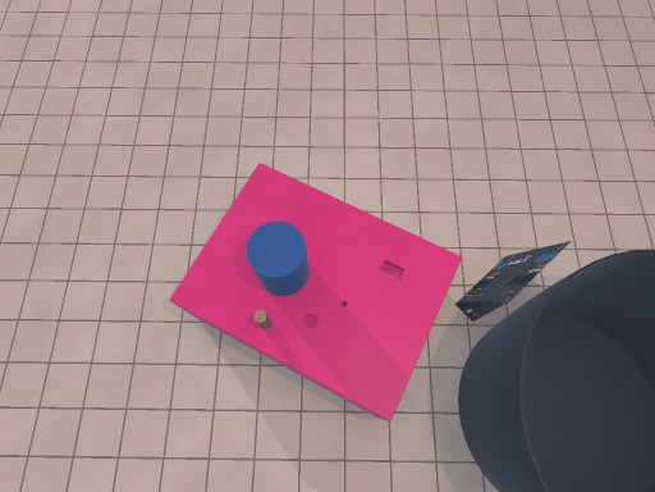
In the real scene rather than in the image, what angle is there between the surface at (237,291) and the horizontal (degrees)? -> 0°
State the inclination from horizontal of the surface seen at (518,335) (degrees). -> 88°
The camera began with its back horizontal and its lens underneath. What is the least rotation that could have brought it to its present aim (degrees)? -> 20°
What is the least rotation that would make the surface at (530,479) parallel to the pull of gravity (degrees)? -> 1°
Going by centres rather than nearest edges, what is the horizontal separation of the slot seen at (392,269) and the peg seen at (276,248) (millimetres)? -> 80 mm
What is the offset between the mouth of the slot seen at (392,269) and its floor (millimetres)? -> 5 mm
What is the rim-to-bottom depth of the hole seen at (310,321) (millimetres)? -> 4 mm
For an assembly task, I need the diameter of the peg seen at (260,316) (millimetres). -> 8 mm
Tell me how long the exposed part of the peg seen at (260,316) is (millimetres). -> 27 mm
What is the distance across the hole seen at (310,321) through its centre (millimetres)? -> 10 mm
